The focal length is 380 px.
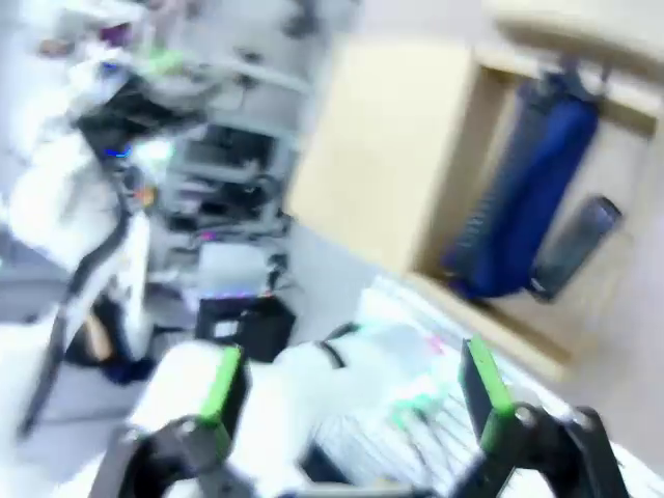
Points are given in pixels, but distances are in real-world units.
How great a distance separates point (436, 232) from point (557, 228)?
4.96 inches

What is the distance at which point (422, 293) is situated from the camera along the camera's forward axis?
1.186ft

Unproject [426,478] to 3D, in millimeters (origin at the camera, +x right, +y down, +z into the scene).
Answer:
(171, 401, 591)

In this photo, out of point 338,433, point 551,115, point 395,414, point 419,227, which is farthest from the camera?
point 338,433

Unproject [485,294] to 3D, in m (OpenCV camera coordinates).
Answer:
(0.141, 0.034, 0.331)

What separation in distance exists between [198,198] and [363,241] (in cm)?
198.2

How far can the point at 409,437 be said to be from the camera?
1.910 feet

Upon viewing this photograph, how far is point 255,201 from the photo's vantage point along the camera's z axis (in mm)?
2075

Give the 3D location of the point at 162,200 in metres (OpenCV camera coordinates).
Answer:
(-0.805, -0.266, 1.662)

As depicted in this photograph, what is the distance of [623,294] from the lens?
28.2cm

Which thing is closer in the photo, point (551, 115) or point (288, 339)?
point (551, 115)

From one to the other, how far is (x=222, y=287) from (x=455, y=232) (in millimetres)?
1842

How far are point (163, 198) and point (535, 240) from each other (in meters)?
1.689

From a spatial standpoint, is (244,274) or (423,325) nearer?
(423,325)

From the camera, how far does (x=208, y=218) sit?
191.9cm

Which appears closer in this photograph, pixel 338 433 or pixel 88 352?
pixel 338 433

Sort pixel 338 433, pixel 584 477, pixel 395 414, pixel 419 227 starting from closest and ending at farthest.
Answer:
pixel 584 477, pixel 419 227, pixel 395 414, pixel 338 433

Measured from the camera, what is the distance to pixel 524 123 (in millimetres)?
252

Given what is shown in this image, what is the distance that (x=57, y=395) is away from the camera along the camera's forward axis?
8.437ft

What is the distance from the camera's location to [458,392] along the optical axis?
0.560 meters

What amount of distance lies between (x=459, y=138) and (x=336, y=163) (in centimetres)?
15.1

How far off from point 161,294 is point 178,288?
4.56 inches

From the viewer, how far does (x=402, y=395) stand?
563 millimetres
